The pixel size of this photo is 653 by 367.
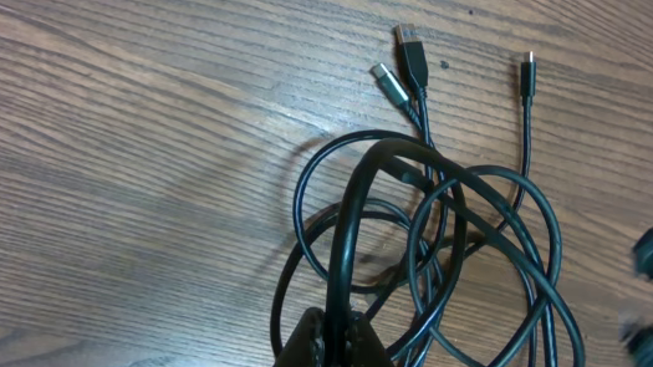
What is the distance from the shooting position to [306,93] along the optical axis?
24.7cm

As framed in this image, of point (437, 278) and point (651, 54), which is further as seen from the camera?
point (651, 54)

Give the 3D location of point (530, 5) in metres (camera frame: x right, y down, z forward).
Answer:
(0.142, -0.124, 0.275)

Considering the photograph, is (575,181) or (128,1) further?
(575,181)

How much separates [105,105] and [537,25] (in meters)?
0.283

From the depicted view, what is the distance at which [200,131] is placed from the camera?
0.775 ft

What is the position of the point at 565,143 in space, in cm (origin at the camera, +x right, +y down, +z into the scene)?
(17.6, -2.9, 29.0)

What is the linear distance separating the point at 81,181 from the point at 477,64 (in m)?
0.253

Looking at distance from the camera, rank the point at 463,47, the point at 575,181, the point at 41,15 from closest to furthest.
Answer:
the point at 41,15 → the point at 463,47 → the point at 575,181

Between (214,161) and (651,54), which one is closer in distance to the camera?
(214,161)

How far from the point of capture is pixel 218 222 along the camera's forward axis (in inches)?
9.55

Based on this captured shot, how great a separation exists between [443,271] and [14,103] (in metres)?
0.268

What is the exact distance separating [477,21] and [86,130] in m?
0.249

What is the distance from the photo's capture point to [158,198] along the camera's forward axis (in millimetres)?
234

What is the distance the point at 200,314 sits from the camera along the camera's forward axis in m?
0.245

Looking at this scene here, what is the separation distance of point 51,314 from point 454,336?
253 millimetres

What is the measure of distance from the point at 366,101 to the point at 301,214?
82mm

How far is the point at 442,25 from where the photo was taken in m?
0.262

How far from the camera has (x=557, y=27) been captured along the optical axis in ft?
0.922

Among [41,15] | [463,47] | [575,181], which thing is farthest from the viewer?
[575,181]

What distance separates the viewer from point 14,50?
214 millimetres

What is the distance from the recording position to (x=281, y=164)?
0.248 meters

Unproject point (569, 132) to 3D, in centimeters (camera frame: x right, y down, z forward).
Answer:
(17.9, -3.8, 29.0)
